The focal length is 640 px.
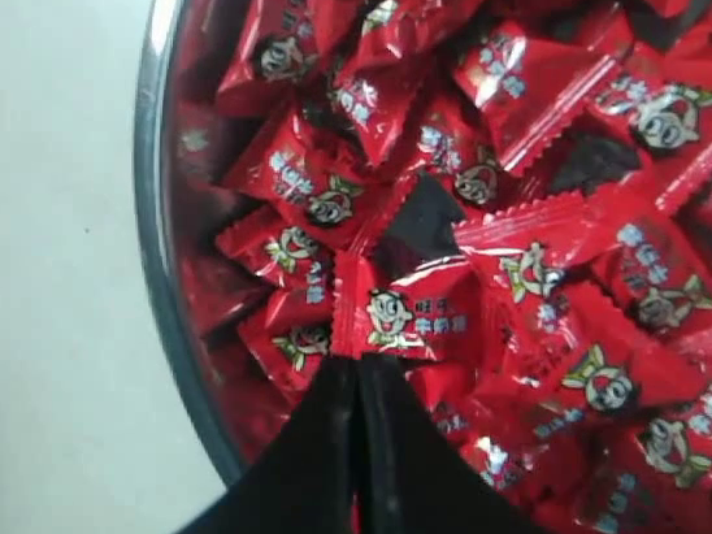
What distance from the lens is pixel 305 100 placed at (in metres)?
0.159

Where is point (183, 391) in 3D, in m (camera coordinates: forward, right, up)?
(0.163, -0.043, -0.031)

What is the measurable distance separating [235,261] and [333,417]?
0.289 feet

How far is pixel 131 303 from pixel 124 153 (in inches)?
1.97

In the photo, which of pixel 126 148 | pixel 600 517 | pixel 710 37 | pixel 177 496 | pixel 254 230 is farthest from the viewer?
pixel 177 496

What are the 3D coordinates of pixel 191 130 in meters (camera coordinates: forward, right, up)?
(0.156, -0.040, 0.033)

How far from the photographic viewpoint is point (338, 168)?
0.518ft

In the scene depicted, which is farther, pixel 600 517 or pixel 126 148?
pixel 126 148

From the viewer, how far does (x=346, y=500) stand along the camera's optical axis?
0.073 meters

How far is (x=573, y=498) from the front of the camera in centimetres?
14.3

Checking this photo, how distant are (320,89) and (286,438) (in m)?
0.098

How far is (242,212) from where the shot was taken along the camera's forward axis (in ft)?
0.559

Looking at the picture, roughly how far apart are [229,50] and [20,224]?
125 mm

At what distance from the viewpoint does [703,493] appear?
131 millimetres

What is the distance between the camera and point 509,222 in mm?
141

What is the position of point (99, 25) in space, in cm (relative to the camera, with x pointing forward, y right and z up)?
(19.8, -8.0, 7.5)

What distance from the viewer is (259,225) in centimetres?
16.7

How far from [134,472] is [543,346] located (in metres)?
0.164

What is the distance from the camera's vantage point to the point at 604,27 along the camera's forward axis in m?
0.129

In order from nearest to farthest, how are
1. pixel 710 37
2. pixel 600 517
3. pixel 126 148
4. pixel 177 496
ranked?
1. pixel 710 37
2. pixel 600 517
3. pixel 126 148
4. pixel 177 496

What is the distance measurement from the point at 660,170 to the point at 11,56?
0.205m

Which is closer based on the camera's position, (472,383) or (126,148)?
(472,383)
